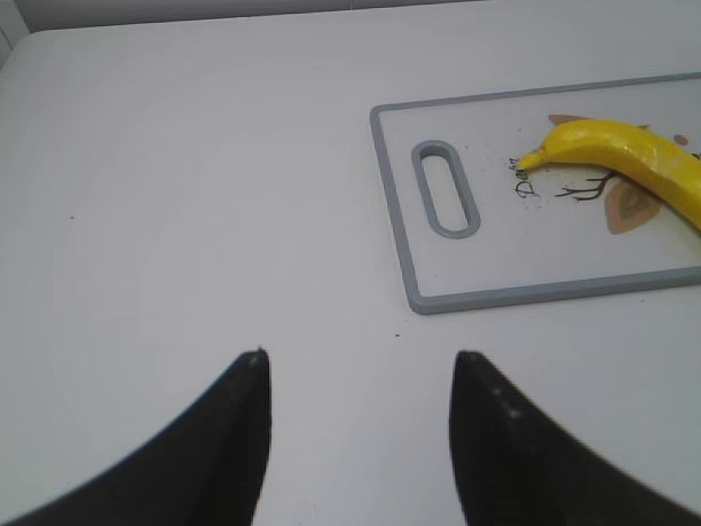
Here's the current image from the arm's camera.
**What depth does the camera see the slot handle located at (446,189) at? (in centimetres) Answer in a sentence.**
The slot handle located at (446,189) appears at a camera distance of 45.8 centimeters.

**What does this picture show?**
A yellow banana lies on a grey-rimmed cutting board on a white surface, with two dark gripper fingers in the foreground.

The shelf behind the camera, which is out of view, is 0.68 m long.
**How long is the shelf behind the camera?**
The shelf behind the camera is 0.68 m long.

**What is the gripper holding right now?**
Nothing

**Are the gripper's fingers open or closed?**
Open

